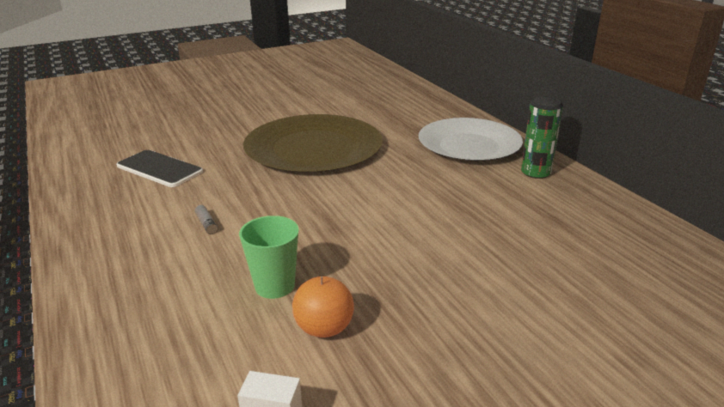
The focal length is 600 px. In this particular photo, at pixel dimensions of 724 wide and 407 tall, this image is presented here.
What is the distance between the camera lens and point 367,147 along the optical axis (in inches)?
44.71

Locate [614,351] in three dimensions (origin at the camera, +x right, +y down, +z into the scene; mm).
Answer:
(288, 169, 679)

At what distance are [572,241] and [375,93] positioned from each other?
27.55 inches

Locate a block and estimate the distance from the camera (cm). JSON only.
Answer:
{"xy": [270, 399], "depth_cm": 56.1}

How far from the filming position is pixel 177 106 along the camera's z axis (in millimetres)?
1367

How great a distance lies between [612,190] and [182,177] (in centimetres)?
73.8

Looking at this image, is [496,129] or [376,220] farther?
[496,129]

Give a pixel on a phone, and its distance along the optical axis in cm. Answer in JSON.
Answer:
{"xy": [160, 167], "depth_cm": 107.7}

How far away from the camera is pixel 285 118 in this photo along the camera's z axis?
1251mm

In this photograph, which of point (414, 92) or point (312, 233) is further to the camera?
point (414, 92)

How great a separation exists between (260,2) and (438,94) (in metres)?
1.475

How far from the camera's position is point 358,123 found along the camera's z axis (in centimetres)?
123.0

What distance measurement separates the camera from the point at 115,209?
0.965 metres

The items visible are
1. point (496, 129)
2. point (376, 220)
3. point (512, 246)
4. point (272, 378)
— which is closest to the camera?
point (272, 378)

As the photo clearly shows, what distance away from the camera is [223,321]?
73.0cm

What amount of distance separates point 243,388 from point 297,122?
75.7 cm

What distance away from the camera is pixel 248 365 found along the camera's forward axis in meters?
0.667

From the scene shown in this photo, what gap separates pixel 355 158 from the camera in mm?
1092

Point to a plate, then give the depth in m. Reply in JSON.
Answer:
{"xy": [312, 142], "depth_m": 1.175}

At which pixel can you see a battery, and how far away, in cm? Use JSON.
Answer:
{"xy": [206, 220], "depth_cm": 90.1}

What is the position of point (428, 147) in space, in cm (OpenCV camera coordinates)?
(12.4, -10.5, 111.4)
